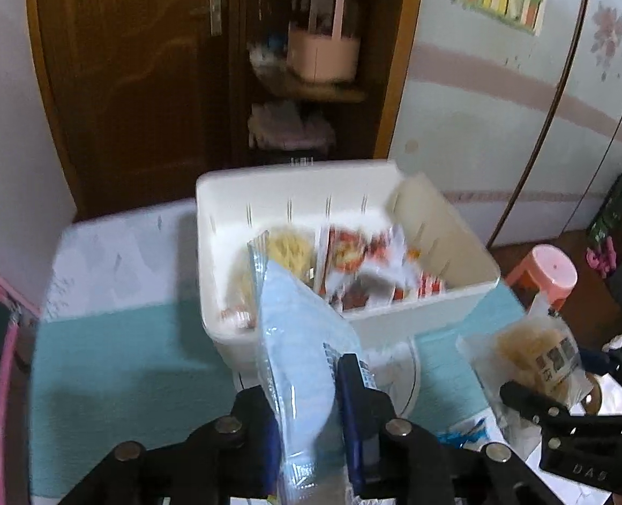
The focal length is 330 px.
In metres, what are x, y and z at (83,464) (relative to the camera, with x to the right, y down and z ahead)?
(-0.228, 0.204, 0.217)

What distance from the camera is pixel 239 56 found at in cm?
117.6

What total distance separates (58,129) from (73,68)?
0.296 metres

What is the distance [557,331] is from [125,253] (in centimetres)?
51.5

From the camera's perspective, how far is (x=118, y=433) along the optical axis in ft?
0.822

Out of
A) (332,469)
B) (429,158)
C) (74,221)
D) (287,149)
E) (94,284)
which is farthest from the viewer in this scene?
(74,221)

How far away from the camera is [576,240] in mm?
1751

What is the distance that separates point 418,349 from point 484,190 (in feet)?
3.710

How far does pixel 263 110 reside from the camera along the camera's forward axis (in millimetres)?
1280

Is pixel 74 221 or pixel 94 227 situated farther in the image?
pixel 74 221

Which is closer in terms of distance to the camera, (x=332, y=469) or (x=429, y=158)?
(x=332, y=469)

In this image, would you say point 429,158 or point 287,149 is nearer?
point 429,158

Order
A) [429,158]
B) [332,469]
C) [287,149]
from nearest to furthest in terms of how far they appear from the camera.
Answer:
[332,469]
[429,158]
[287,149]

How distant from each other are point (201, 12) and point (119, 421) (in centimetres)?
138.0

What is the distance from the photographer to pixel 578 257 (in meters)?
1.622

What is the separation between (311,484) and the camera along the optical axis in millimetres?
74

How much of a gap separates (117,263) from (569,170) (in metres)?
1.883

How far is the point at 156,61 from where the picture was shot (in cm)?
109.4

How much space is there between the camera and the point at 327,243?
15.43 inches

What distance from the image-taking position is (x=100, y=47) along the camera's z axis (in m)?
0.950

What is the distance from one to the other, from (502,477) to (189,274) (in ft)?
1.346

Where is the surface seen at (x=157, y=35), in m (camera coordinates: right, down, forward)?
(-0.607, -0.896, 1.014)

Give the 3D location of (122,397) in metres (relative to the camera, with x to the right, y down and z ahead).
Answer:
(-0.198, 0.147, 0.279)
